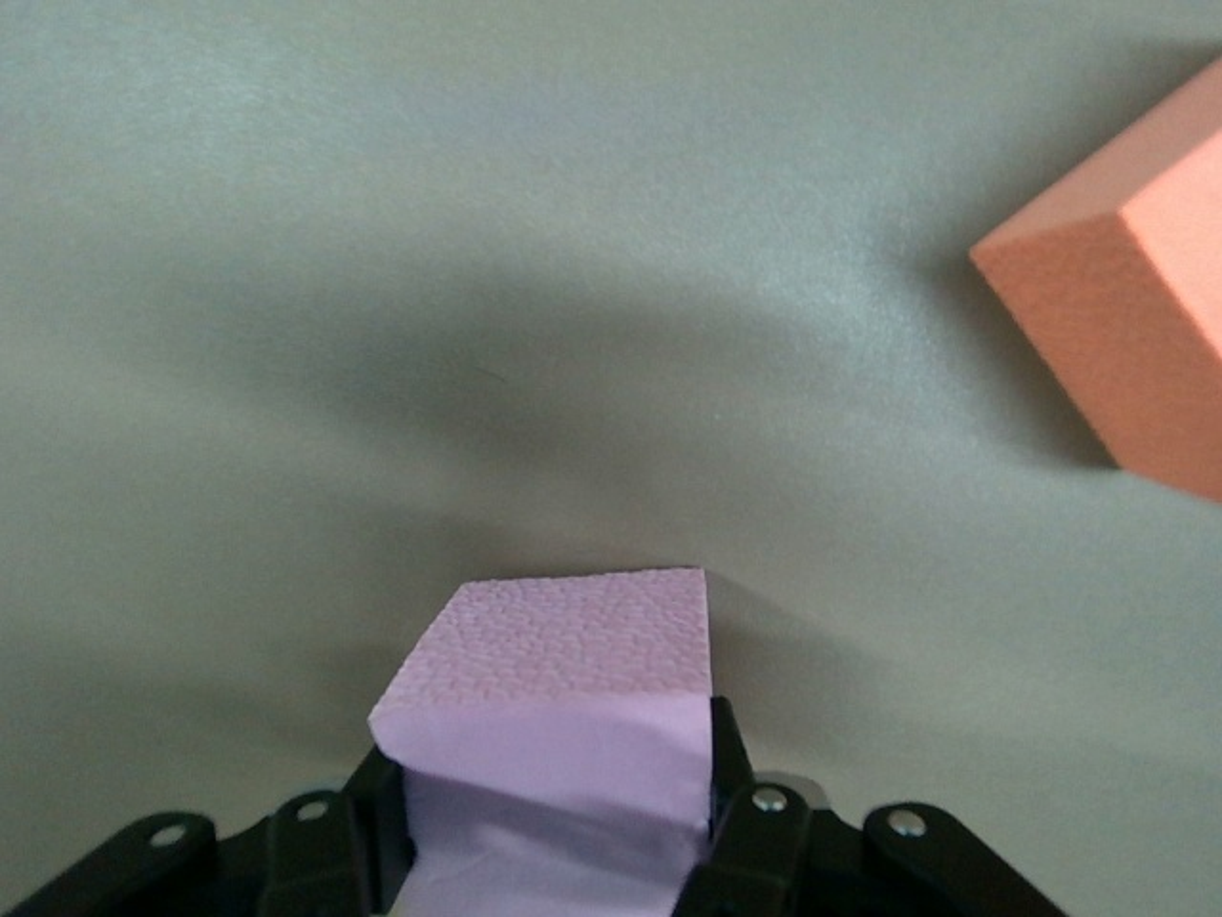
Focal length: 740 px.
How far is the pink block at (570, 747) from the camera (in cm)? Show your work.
Actual size ~ 5.3 cm
Endpoints: (396, 759), (710, 739)
Apparent size = sqrt((710 - 396)**2 + (759 - 739)**2) = 315 px
Depth = focal length * actual size / apparent size = 740 * 5.3 / 315 = 12.5 cm
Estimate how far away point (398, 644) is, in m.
0.185
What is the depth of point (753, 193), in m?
0.155
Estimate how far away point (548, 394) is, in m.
0.168
